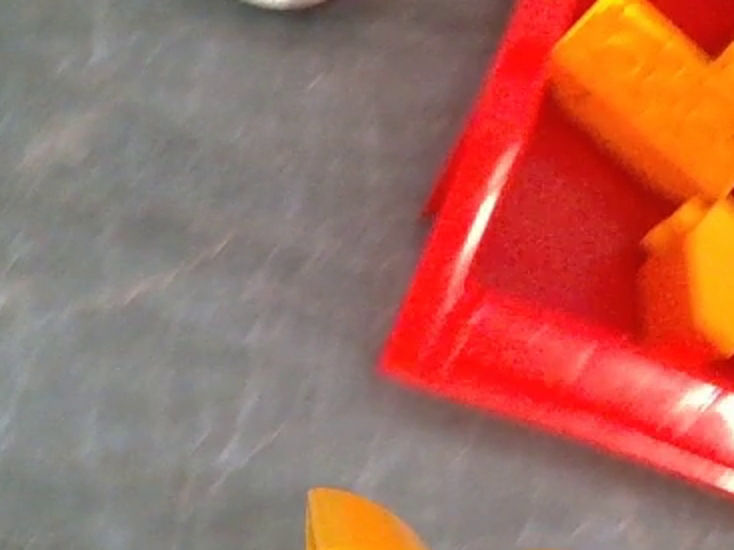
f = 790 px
[INFO] estimated depth of the spot at pixel (173,105): 23 centimeters
[INFO] larger camera distance the spot at pixel (241,543) or the spot at pixel (537,59): the spot at pixel (241,543)
[INFO] range to the spot at pixel (65,361): 20 centimeters
[INFO] the spot at pixel (39,417) depth estimate: 20 centimeters
[INFO] camera range to the spot at pixel (277,109): 23 centimeters
[INFO] straight-line distance the spot at pixel (39,417) to the spot at pixel (289,163): 9 centimeters
